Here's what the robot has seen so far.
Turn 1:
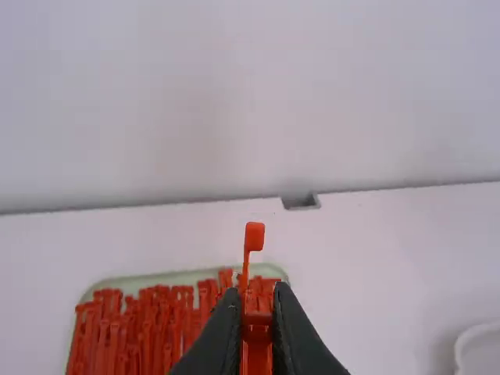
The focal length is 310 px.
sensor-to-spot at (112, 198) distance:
48.1 cm
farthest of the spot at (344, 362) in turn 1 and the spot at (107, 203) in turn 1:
the spot at (107, 203) in turn 1
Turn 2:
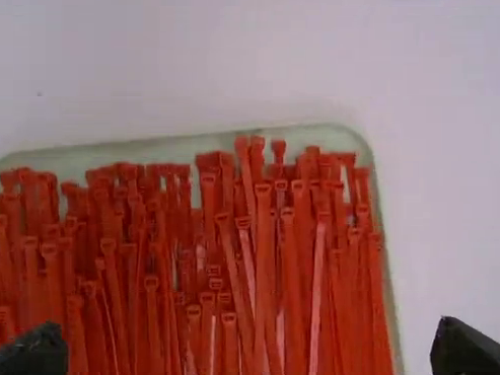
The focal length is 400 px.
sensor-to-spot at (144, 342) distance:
24.6 cm
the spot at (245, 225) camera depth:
25.6 cm
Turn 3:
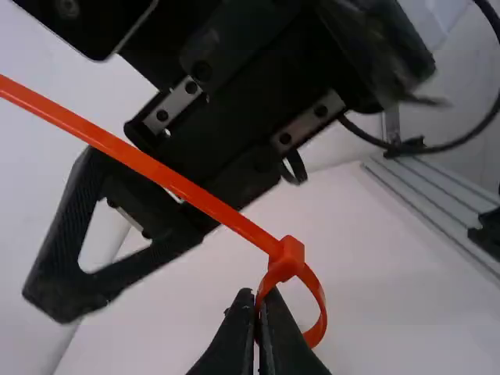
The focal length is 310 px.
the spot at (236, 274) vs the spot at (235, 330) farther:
the spot at (236, 274)
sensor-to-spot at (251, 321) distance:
7.0 cm
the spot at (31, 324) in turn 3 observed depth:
47.3 cm
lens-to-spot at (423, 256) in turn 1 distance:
48.0 cm
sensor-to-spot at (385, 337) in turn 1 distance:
38.8 cm
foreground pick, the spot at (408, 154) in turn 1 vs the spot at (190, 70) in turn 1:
the spot at (190, 70) in turn 1
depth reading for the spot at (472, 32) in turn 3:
75.4 cm
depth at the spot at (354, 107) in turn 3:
13.3 cm
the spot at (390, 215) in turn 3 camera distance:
62.0 cm
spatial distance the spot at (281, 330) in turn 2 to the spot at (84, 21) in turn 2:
25.3 cm
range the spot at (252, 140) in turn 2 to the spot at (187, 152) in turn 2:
4.4 cm
